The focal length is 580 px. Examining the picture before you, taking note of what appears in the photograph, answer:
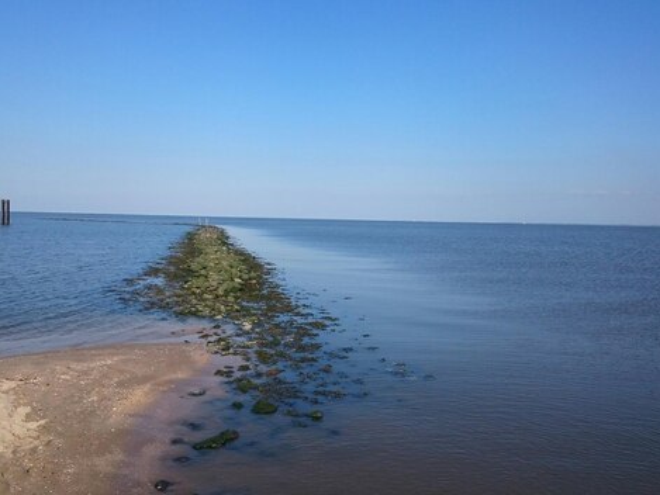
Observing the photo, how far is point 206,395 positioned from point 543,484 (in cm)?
605

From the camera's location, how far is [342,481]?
7.60 meters

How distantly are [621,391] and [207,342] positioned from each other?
987 centimetres

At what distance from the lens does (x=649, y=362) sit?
1507 centimetres

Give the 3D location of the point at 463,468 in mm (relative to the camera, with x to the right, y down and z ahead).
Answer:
(1848, 3078, 8169)

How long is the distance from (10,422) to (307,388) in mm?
5306

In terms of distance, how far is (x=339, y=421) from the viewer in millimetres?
9790

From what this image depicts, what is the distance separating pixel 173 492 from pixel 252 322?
11562 mm

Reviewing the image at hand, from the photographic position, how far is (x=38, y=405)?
969 cm

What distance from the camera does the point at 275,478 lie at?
7.56 meters

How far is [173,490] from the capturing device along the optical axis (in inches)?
281

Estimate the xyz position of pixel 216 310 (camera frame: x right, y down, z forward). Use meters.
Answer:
(-4.14, 2.28, 20.96)

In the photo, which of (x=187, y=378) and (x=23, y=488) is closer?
(x=23, y=488)

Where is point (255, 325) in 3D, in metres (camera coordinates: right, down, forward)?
(-2.36, 2.47, 18.25)

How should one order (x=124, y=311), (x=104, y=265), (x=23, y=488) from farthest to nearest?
(x=104, y=265) > (x=124, y=311) > (x=23, y=488)

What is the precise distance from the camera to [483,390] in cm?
1188

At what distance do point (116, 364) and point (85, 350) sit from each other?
1842 mm

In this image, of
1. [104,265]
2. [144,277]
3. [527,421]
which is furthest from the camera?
[104,265]

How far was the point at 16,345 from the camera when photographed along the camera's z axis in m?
14.5

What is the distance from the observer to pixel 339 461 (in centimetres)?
819

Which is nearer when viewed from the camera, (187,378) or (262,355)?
(187,378)

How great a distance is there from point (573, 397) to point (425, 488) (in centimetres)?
553

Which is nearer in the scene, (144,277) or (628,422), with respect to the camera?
(628,422)
